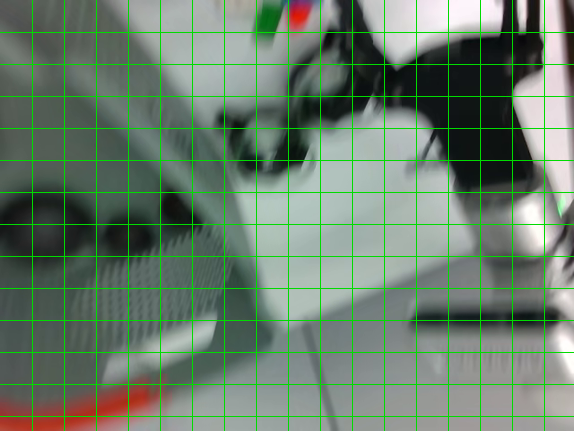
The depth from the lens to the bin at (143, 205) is 51.3 cm.
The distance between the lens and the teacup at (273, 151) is 46.8 cm.
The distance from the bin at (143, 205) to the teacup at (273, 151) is 13.9 cm.
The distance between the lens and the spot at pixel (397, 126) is 51.8 cm.
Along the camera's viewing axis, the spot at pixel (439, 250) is 67.1 cm out.
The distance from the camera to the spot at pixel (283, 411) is 76.4 cm.
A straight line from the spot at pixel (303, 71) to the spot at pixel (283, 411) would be 51.1 cm long.
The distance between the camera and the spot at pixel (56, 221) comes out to 49.5 cm.
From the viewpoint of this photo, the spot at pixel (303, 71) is 43.8 cm away.
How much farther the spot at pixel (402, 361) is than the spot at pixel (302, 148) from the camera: 27.5 cm.
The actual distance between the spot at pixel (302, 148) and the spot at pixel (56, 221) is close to 23.1 cm.
